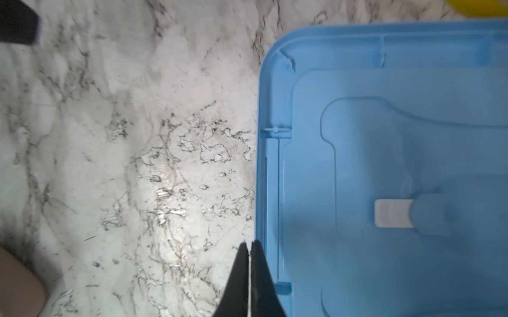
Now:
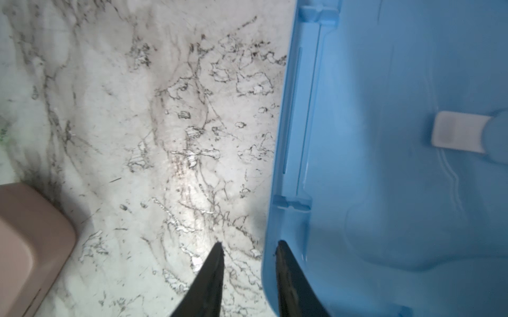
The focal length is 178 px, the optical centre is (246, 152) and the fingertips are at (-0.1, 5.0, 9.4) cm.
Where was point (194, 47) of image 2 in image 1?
[165, 122]
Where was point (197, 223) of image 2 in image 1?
[165, 276]
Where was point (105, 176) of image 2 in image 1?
[80, 234]
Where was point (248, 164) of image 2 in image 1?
[210, 221]
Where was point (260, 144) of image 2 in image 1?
[220, 203]
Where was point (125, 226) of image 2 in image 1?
[96, 282]
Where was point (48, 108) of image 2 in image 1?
[28, 172]
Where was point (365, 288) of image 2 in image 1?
out of view
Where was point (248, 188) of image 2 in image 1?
[210, 242]
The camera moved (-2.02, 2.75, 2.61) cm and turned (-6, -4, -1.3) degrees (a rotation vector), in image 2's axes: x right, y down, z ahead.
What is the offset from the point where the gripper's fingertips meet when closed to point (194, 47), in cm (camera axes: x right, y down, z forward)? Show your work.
Match in image 1: (165, 122)
Lens distortion: small, but non-square pixels can throw off triangulation
Estimated depth ≈ 12.1 cm
Right of the camera ≈ -3.5 cm
Down from the camera ≈ -6.7 cm
From the fingertips = (right, down, depth) - fingertips = (-3.5, -6.7, 12.1) - (-0.1, 5.0, 9.4) = (-3.4, -11.7, 2.7) cm
Between the fingers? no
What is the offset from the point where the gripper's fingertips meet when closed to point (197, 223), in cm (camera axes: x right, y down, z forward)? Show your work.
Match in image 1: (165, 276)
Lens distortion: small, but non-square pixels can throw off triangulation
Estimated depth ≈ 12.6 cm
Right of the camera ≈ -3.5 cm
Down from the camera ≈ 4.8 cm
From the fingertips = (right, down, depth) - fingertips = (-3.5, 4.8, 12.6) - (-0.1, 5.0, 9.4) = (-3.4, -0.2, 3.2) cm
Between the fingers? no
